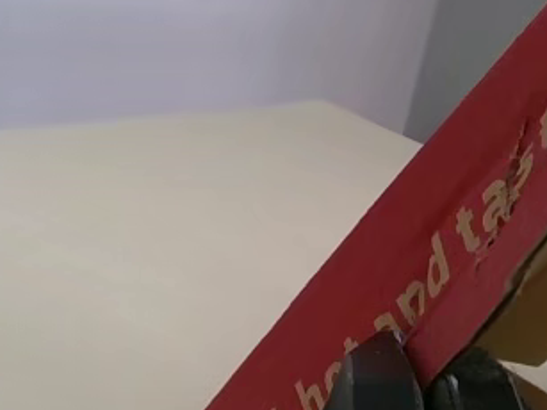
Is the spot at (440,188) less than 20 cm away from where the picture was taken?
yes
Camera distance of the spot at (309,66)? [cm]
88.1 cm
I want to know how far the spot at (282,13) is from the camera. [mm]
837 mm
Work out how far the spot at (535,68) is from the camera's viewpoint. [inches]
3.7 in
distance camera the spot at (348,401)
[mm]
71 mm
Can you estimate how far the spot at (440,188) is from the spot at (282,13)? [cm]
76.8 cm
